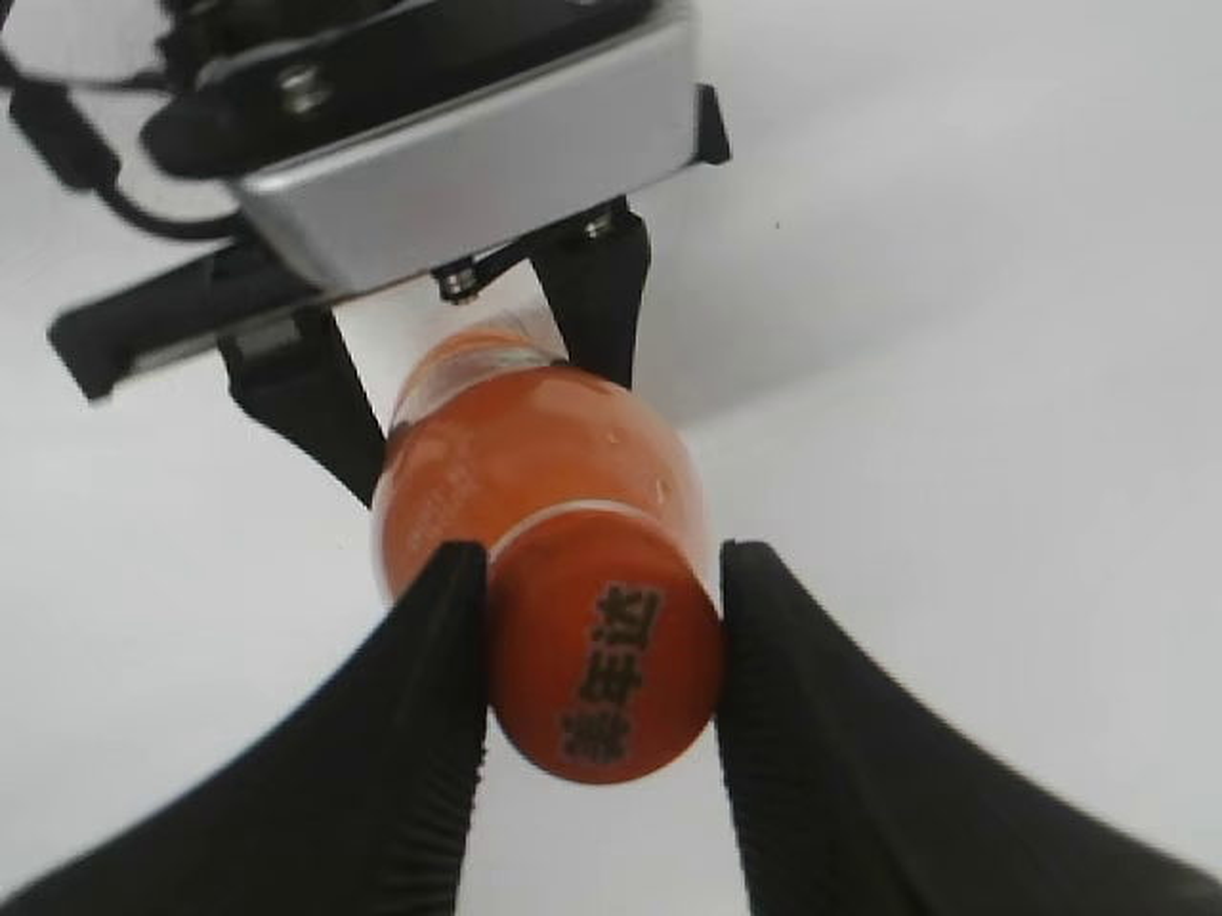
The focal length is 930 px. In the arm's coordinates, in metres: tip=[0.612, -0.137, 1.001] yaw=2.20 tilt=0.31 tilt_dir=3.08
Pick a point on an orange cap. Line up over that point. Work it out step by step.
Orange cap: pixel (608, 659)
Spot straight below the gripper: (606, 619)
Error right in the picture ≈ -0.002 m
Error up in the picture ≈ 0.000 m
Picture right, in the arm's axes = (cos(yaw), sin(yaw)) = (cos(2.20), sin(2.20)) = (-0.589, 0.808)
Picture up, in the arm's axes = (-sin(yaw), cos(yaw)) = (-0.808, -0.589)
Move = error right × picture right + error up × picture up = -0.002 × (-0.589, 0.808) + 0.000 × (-0.808, -0.589) = (0.001, -0.002) m
Target = tip + move = (0.612, -0.137) + (0.001, -0.002) = (0.613, -0.139) m
Distance to move = √(0.001² + (-0.002)²) = 0.002 m
Lined up before the move (within 0.02 m)? 0.002 < 0.02, so yes
